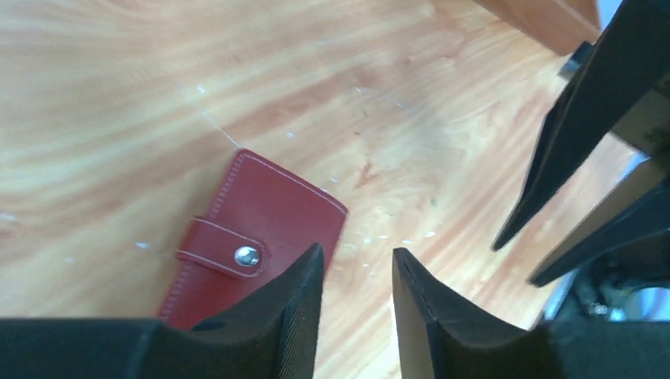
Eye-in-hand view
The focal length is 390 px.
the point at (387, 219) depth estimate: 27 centimetres.
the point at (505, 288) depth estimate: 33 centimetres.
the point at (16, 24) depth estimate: 18 centimetres.
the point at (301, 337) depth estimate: 10 centimetres.
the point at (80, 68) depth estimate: 19 centimetres.
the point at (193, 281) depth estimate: 18 centimetres.
